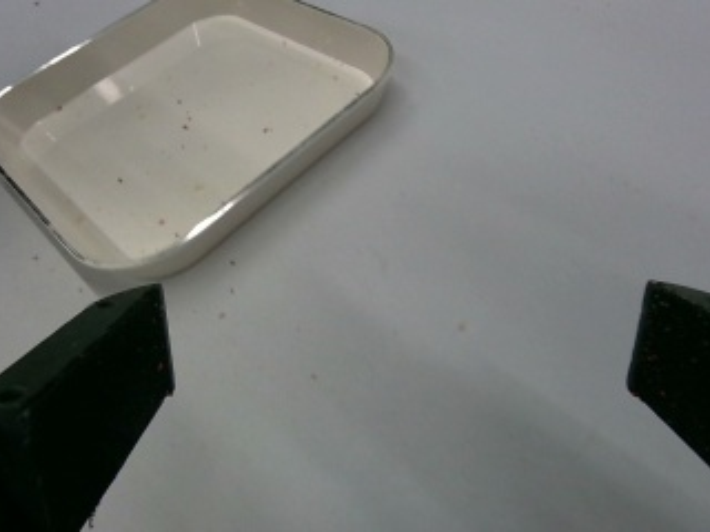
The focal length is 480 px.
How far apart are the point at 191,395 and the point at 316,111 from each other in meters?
0.127

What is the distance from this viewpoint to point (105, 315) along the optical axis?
77 mm

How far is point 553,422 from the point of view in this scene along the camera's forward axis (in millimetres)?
128

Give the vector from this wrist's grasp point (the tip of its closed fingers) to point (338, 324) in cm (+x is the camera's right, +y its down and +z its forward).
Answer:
(-1.4, 1.2, 4.0)

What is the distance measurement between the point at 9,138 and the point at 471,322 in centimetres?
22.5

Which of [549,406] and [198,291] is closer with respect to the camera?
[549,406]

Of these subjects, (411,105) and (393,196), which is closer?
(393,196)

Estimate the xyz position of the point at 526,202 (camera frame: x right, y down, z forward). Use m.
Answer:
(0.060, -0.022, 0.169)

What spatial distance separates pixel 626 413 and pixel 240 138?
17.1 centimetres

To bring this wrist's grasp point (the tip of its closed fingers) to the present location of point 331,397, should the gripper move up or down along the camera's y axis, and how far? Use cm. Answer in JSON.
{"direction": "down", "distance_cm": 3.2}

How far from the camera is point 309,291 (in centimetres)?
16.1

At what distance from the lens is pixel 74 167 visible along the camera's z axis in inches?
8.28

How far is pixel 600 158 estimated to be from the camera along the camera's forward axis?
17.5 cm

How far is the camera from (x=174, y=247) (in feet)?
0.509

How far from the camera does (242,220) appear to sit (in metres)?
0.177

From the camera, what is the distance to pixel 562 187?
0.559 ft

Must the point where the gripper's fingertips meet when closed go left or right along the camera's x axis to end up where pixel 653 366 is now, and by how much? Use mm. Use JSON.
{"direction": "right", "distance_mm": 44}

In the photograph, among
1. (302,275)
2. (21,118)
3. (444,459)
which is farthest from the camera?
(21,118)

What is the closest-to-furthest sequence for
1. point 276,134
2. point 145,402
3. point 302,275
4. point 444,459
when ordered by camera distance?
point 145,402, point 444,459, point 302,275, point 276,134

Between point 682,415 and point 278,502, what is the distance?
3.75 inches

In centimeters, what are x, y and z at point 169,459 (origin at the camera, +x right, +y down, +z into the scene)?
(-5.3, 5.5, 13.6)

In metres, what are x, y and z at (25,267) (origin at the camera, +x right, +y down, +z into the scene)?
(-0.127, 0.000, 0.185)

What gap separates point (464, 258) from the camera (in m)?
0.160

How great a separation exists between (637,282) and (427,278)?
0.064 meters

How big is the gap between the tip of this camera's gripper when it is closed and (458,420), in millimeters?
45

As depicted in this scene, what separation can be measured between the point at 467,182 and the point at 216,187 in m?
0.097
